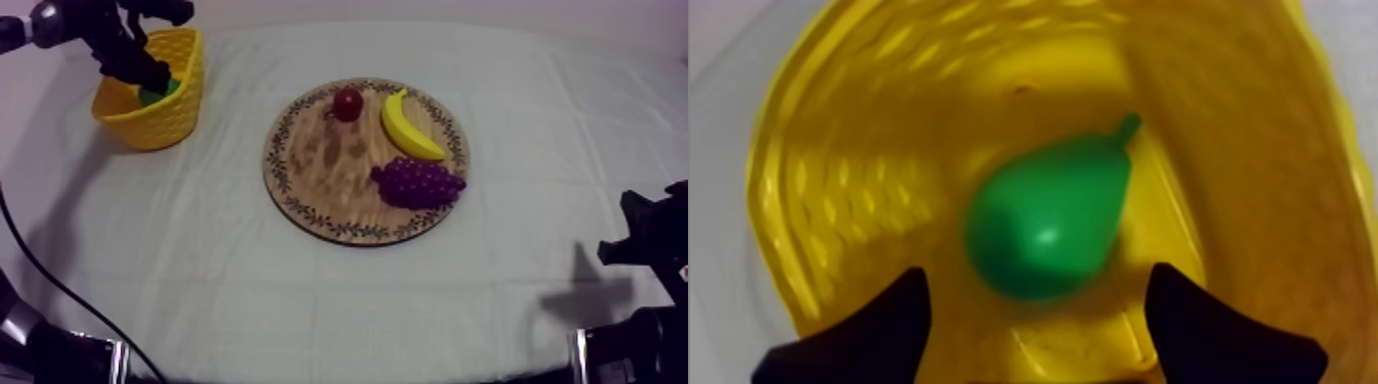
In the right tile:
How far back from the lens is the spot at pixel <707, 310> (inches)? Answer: Around 12.3 in.
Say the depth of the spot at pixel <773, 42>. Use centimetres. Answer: Around 25.3 cm.
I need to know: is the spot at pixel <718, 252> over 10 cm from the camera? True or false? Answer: True.
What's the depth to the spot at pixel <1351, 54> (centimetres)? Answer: Around 16.8 cm.
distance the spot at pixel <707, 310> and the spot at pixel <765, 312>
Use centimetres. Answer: Around 12.7 cm.
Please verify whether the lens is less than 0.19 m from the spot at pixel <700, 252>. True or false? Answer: False.
